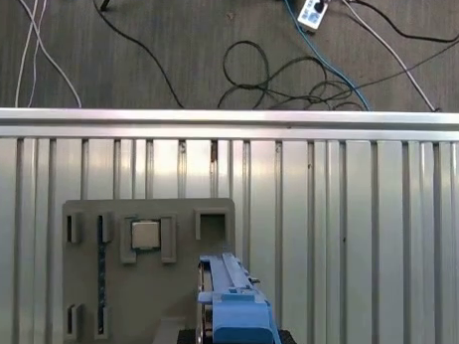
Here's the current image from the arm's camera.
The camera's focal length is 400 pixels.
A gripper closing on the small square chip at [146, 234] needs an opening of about 3.2 cm.
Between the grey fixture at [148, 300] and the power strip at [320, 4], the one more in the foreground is the grey fixture.
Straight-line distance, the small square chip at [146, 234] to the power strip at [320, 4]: 121.2 cm.
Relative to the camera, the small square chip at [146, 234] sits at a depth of 46.4 cm.
